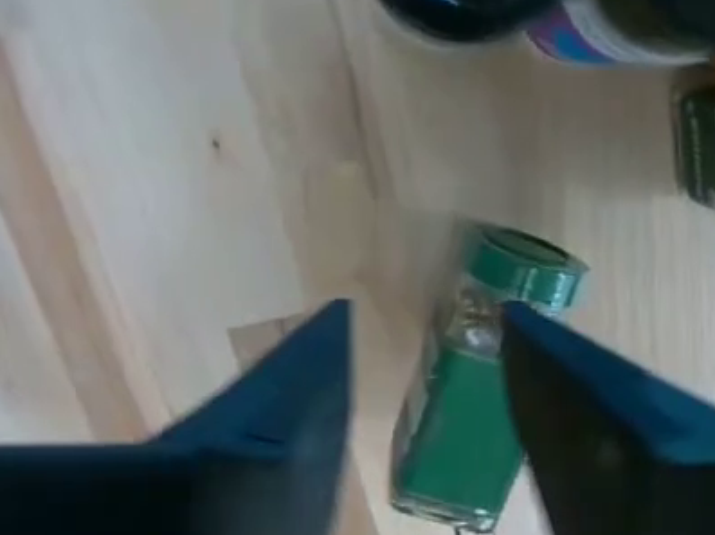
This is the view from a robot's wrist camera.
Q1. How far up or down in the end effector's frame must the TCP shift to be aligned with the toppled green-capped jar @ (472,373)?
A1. down by 6.3 centimeters

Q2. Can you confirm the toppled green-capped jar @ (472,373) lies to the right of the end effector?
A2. yes

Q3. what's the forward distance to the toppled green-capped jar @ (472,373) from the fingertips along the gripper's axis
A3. approx. 7.2 centimeters

